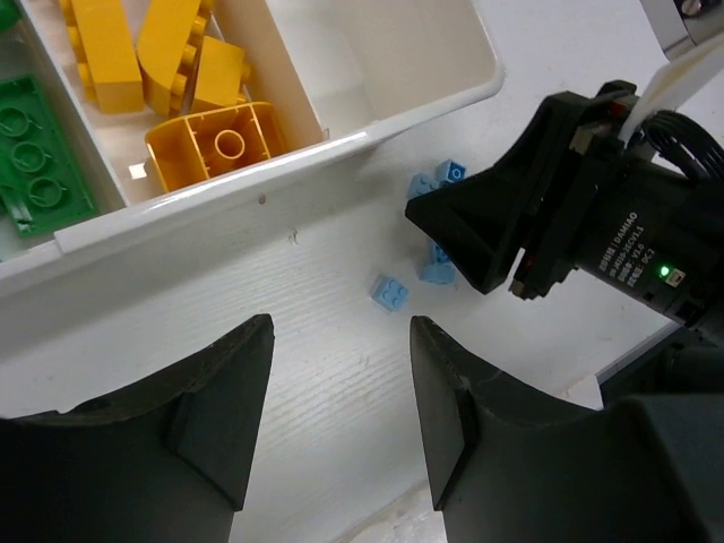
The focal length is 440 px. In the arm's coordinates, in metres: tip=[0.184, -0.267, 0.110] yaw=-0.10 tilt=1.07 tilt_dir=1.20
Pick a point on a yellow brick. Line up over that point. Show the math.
Yellow brick: pixel (98, 34)
Spot straight below the gripper: (270, 328)
Error right in the image ≈ -0.086 m
Error up in the image ≈ 0.123 m
Image right, in the arm's axes = (cos(yaw), sin(yaw)) = (cos(-0.10), sin(-0.10)) = (0.995, -0.100)
Image up, in the arm's axes = (-sin(yaw), cos(yaw)) = (0.100, 0.995)
Move = error right × image right + error up × image up = -0.086 × (0.995, -0.100) + 0.123 × (0.100, 0.995) = (-0.073, 0.131) m
New position = tip + move = (0.184, -0.267) + (-0.073, 0.131) = (0.111, -0.136) m
Distance to move = √((-0.073)² + 0.131²) = 0.150 m
Lined up before the move (within 0.02 m)? 0.150 ≥ 0.02, so no
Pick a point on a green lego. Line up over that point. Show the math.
Green lego: pixel (43, 191)
Spot straight below the gripper: (270, 328)
Error right in the image ≈ -0.106 m
Error up in the image ≈ 0.060 m
Image right, in the arm's axes = (cos(yaw), sin(yaw)) = (cos(-0.10), sin(-0.10)) = (0.995, -0.100)
Image up, in the arm's axes = (-sin(yaw), cos(yaw)) = (0.100, 0.995)
Move = error right × image right + error up × image up = -0.106 × (0.995, -0.100) + 0.060 × (0.100, 0.995) = (-0.099, 0.070) m
New position = tip + move = (0.184, -0.267) + (-0.099, 0.070) = (0.085, -0.197) m
Distance to move = √((-0.099)² + 0.070²) = 0.121 m
Lined up before the move (within 0.02 m)? 0.121 ≥ 0.02, so no
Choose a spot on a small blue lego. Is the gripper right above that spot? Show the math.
Small blue lego: pixel (390, 294)
Spot straight below the gripper: (270, 328)
Error right in the image ≈ 0.072 m
Error up in the image ≈ 0.020 m
Image right, in the arm's axes = (cos(yaw), sin(yaw)) = (cos(-0.10), sin(-0.10)) = (0.995, -0.100)
Image up, in the arm's axes = (-sin(yaw), cos(yaw)) = (0.100, 0.995)
Move = error right × image right + error up × image up = 0.072 × (0.995, -0.100) + 0.020 × (0.100, 0.995) = (0.074, 0.013) m
New position = tip + move = (0.184, -0.267) + (0.074, 0.013) = (0.258, -0.254) m
Distance to move = √(0.074² + 0.013²) = 0.075 m
Lined up (within 0.02 m)? 0.075 ≥ 0.02, so no
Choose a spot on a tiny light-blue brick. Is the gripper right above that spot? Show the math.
Tiny light-blue brick: pixel (450, 172)
Spot straight below the gripper: (270, 328)
Error right in the image ≈ 0.117 m
Error up in the image ≈ 0.103 m
Image right, in the arm's axes = (cos(yaw), sin(yaw)) = (cos(-0.10), sin(-0.10)) = (0.995, -0.100)
Image up, in the arm's axes = (-sin(yaw), cos(yaw)) = (0.100, 0.995)
Move = error right × image right + error up × image up = 0.117 × (0.995, -0.100) + 0.103 × (0.100, 0.995) = (0.127, 0.091) m
New position = tip + move = (0.184, -0.267) + (0.127, 0.091) = (0.311, -0.176) m
Distance to move = √(0.127² + 0.091²) = 0.156 m
Lined up (within 0.02 m)? 0.156 ≥ 0.02, so no
